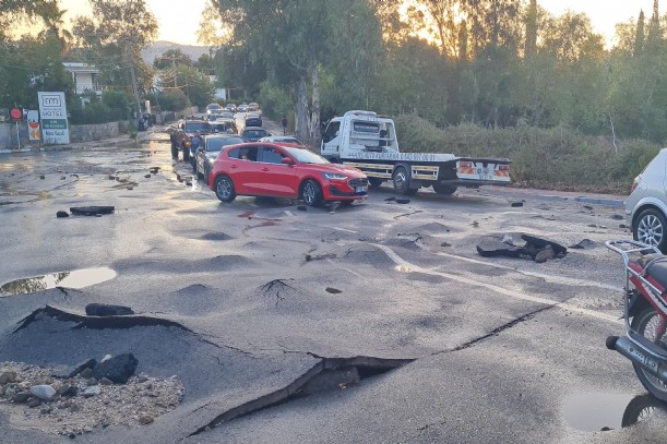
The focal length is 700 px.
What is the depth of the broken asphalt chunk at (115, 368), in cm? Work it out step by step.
Edges: (93, 374), (138, 363)
True size ≈ 39.9 cm
Size in pixels = √((138 − 93)² + (374 − 363)²) = 46 px
Distance from the camera = focal length × true size ÷ size in pixels = 700 × 39.9 ÷ 46 = 607.2 cm
